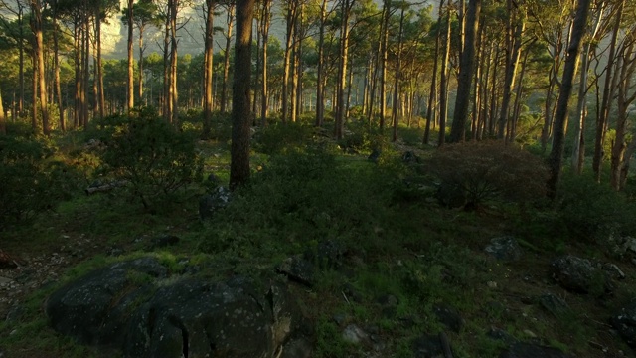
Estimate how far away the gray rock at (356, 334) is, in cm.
473.8
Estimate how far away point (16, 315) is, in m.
4.85
